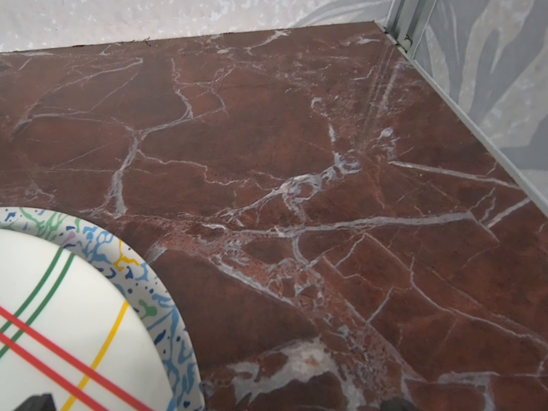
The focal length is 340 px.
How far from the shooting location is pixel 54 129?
254 millimetres

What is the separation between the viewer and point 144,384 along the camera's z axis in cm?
12.9

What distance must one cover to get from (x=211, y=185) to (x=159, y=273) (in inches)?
2.81

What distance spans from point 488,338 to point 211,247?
149mm

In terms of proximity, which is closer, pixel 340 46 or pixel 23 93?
pixel 23 93

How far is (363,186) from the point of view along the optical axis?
248mm

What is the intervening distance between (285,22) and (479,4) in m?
0.19

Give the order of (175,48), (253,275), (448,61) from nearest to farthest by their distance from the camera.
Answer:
1. (253,275)
2. (175,48)
3. (448,61)

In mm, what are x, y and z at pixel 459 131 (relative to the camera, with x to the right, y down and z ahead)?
(140, -53, 296)

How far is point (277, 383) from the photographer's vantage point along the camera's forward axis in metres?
0.16

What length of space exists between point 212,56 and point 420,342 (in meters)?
0.29

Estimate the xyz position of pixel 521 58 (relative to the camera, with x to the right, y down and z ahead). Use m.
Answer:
(0.206, -0.116, 0.337)

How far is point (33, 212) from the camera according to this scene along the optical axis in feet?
0.61

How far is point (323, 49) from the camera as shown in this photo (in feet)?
1.19

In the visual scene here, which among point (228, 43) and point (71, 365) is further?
point (228, 43)

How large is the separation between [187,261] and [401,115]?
21.1 centimetres

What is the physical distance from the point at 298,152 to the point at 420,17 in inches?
10.59

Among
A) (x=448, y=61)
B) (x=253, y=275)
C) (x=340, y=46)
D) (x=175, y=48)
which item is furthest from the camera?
(x=448, y=61)

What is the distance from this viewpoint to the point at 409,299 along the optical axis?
198mm

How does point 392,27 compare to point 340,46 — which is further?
point 392,27

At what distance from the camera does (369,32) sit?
39.2 centimetres

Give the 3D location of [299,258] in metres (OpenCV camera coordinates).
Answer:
(0.013, 0.029, 0.206)

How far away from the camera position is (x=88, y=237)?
0.18 m
